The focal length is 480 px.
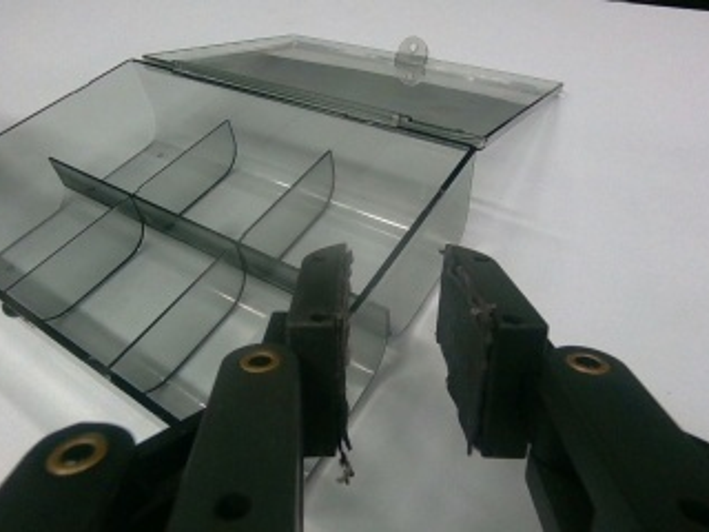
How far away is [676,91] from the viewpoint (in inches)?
10.01

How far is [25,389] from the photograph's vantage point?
0.551 feet

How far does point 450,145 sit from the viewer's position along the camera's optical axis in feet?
0.538

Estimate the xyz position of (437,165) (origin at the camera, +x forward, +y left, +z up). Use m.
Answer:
(0.173, -0.030, 0.036)

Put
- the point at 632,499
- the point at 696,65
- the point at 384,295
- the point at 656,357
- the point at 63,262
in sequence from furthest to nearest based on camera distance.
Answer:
the point at 696,65, the point at 63,262, the point at 656,357, the point at 384,295, the point at 632,499

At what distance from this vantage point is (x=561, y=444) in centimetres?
6.5

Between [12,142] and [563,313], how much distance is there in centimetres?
23.3

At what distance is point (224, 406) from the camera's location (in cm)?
6.2

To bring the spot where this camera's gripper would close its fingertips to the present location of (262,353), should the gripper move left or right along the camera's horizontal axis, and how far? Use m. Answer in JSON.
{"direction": "left", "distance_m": 0.021}

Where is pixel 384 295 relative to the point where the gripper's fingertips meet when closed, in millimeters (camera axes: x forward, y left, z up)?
(20, -1, 0)

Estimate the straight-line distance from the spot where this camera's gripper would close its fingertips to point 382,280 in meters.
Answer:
0.005

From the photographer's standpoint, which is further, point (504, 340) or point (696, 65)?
point (696, 65)

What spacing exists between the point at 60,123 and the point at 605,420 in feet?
0.796

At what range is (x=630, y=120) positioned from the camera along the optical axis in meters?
0.241

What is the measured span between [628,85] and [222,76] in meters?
0.214

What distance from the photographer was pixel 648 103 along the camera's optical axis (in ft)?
0.822

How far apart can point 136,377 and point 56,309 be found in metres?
0.053

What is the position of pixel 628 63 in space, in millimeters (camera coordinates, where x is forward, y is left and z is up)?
(278, -157, 117)

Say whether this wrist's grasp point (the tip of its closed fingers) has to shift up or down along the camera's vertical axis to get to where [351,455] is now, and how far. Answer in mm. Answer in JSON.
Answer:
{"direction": "down", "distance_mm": 47}

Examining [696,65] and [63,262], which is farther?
[696,65]

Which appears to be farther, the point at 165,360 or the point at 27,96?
the point at 27,96

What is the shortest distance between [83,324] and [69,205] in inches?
3.09

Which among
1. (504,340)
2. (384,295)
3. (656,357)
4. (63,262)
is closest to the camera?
(504,340)

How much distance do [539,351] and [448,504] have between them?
0.251 ft

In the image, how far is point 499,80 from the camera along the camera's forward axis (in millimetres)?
273

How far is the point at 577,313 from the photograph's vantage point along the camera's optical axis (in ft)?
0.555

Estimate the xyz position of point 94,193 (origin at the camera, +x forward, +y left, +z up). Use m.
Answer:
(0.214, 0.118, 0.033)
